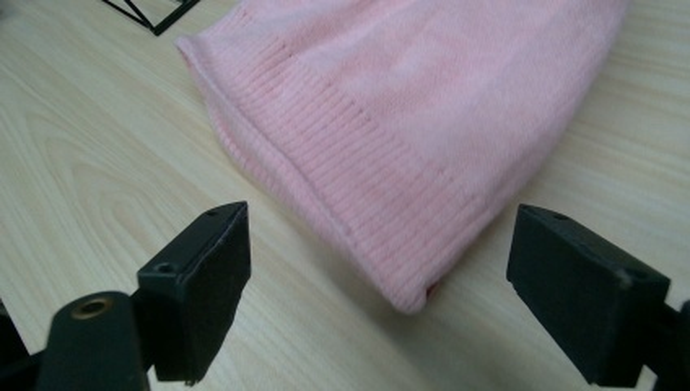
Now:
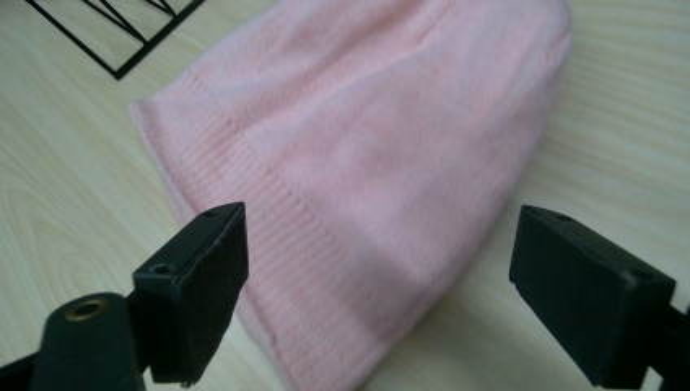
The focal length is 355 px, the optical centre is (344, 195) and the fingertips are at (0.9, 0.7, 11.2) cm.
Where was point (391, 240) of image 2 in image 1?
[467, 133]
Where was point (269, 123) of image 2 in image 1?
[323, 46]
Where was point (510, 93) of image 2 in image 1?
out of view
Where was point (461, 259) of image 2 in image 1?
[533, 160]
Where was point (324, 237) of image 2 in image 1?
[391, 140]
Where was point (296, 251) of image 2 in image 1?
[363, 154]
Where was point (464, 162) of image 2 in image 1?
[539, 54]
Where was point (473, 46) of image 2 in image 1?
out of view
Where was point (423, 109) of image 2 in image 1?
[490, 15]
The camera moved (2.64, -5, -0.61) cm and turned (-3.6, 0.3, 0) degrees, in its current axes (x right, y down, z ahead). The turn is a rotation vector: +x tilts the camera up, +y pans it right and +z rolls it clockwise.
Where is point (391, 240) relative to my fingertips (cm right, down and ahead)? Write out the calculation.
Same point in image 1: (467, 133)
Lens distortion: small
With the camera's turn undone = (467, 133) rotated by (3.6, -0.3, 0) degrees = (467, 110)
Disparity in y = 110 - 240 = -130 px
Pixels from centre = 110 - 195 = -85 px
Depth = (focal length * move down - pixels from centre * move ahead) / disparity = (355 * (-5) - (-85) * (-0.61)) / (-130) = (-1775 - 51.85) / (-130) = -1826.85 / (-130) = 14.1 cm
Right of the camera = (x - centre x) * depth / focal length = (391 - 344) * 14.1 / 355 = 1.9 cm
Down from the camera = (y - centre y) * depth / focal length = (240 - 195) * 14.1 / 355 = 1.8 cm
From the fingertips = (right, down, depth) - fingertips = (1.9, 1.8, 14.1) - (0.9, 0.7, 11.2) = (1.0, 1.1, 2.9) cm
Would closing now pinch that exact spot? no
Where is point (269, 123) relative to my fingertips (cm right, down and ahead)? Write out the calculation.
Same point in image 1: (323, 46)
Lens distortion: small
With the camera's turn undone = (323, 46) rotated by (3.6, -0.3, 0) degrees = (320, 19)
Disparity in y = 19 - 123 = -104 px
Pixels from centre = 19 - 195 = -176 px
Depth = (focal length * move down - pixels from centre * move ahead) / disparity = (355 * (-5) - (-176) * (-0.61)) / (-104) = (-1775 - 107.36) / (-104) = -1882.36 / (-104) = 18.1 cm
Right of the camera = (x - centre x) * depth / focal length = (269 - 344) * 18.1 / 355 = -3.8 cm
Down from the camera = (y - centre y) * depth / focal length = (123 - 195) * 18.1 / 355 = -3.7 cm
From the fingertips = (right, down, depth) - fingertips = (-3.8, -3.7, 18.1) - (0.9, 0.7, 11.2) = (-4.7, -4.4, 6.9) cm
Would closing now pinch that exact spot? no
